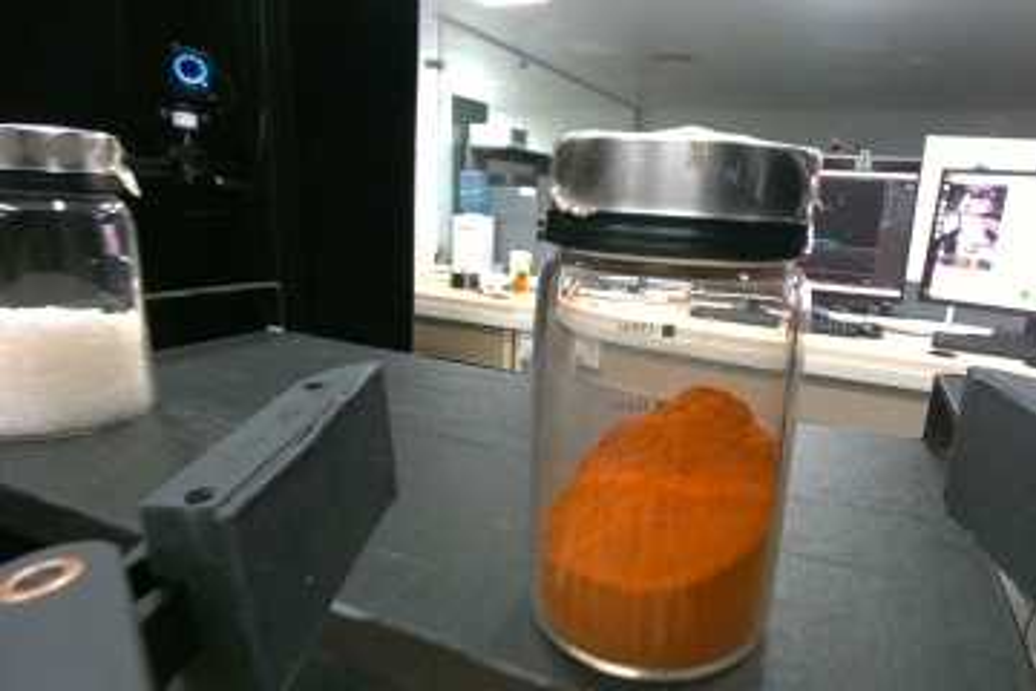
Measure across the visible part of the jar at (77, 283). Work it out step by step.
Actual span ≈ 10.5 cm
Opposite edges: (77, 131), (77, 433)
Span in the image = 433 − 131 = 302 px
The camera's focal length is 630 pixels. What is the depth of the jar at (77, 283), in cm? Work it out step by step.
Depth = focal length × actual span ÷ span in the image = 630 × 10.5 ÷ 302 = 21.9 cm
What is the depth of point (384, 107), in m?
1.390
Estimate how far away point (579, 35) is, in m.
4.579
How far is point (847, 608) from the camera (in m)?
0.158
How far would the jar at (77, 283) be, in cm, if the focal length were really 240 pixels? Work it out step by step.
Depth = focal length × actual span ÷ span in the image = 240 × 10.5 ÷ 302 = 8.3 cm
